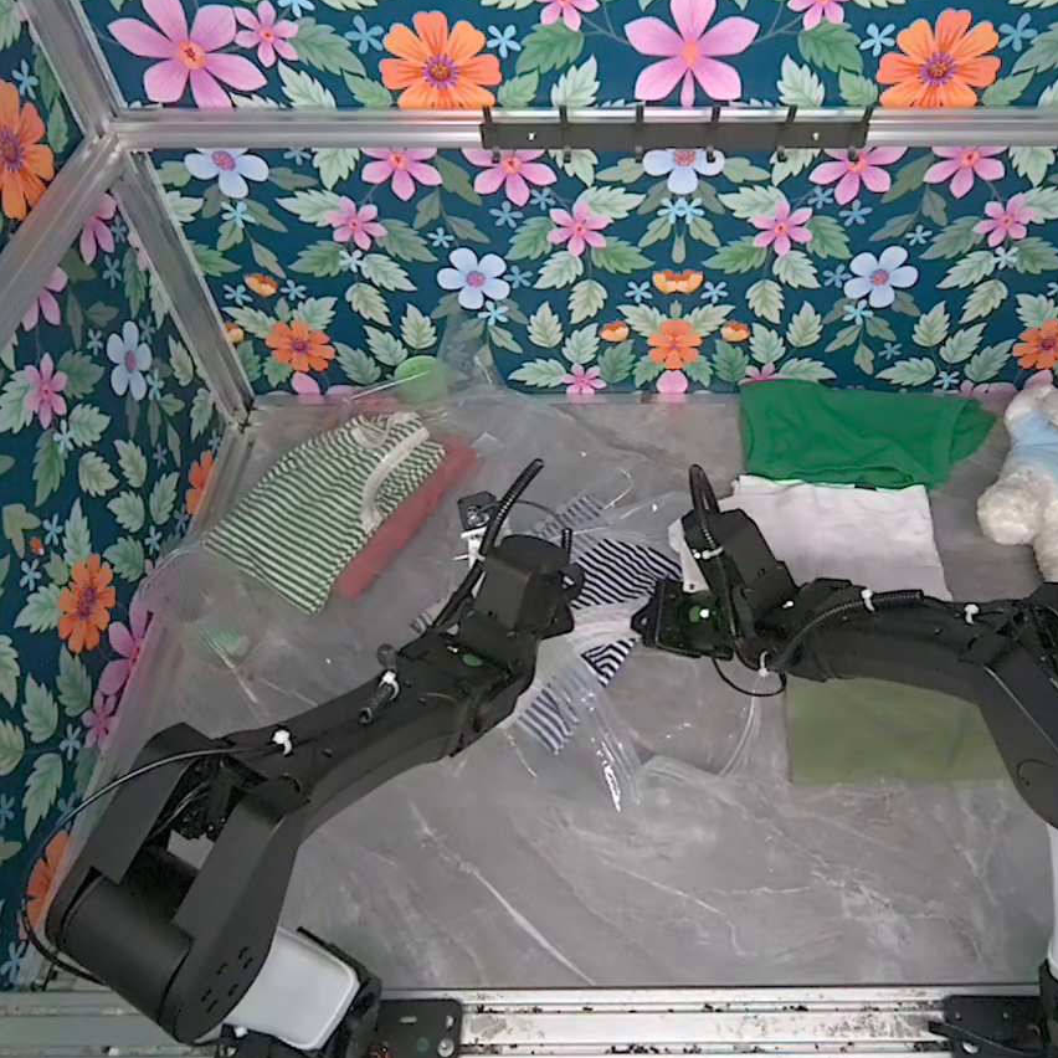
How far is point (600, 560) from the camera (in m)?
1.05
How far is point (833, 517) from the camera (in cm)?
107.4
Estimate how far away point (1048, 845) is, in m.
0.58
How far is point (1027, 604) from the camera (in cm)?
57.8
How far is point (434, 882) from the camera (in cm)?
84.1
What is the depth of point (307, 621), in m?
0.99
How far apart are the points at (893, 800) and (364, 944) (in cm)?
51.0
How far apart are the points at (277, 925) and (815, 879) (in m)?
0.53
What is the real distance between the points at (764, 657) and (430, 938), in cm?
39.8
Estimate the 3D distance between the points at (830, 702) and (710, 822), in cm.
17.5
